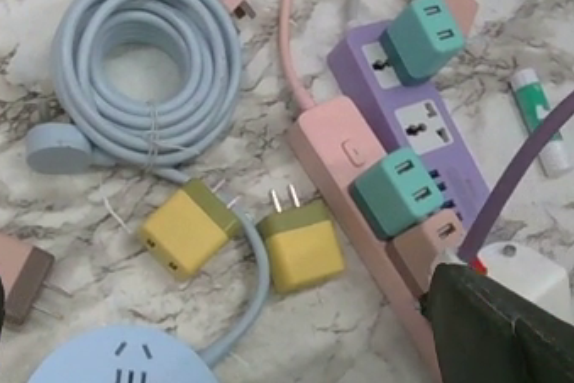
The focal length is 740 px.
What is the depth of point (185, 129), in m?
0.422
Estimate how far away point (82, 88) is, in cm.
39.7
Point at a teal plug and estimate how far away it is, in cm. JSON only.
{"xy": [397, 195], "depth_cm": 40.8}
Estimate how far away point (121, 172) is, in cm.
43.7
